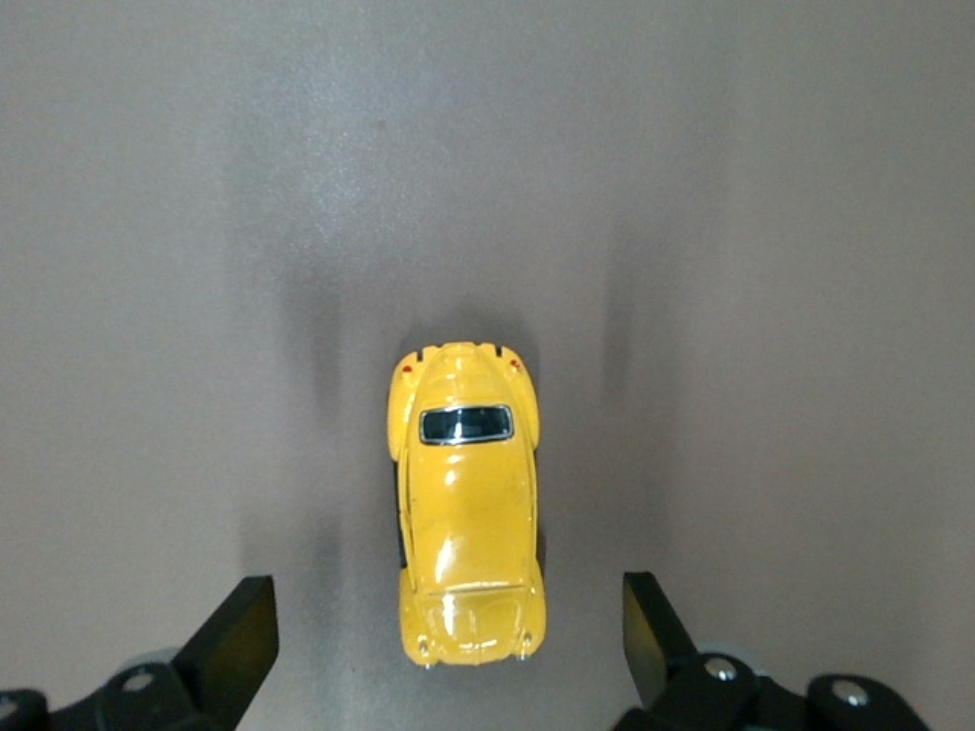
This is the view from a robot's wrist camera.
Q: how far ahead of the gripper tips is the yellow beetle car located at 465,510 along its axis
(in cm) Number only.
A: 1.4
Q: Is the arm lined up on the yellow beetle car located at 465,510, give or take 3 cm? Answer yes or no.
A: yes
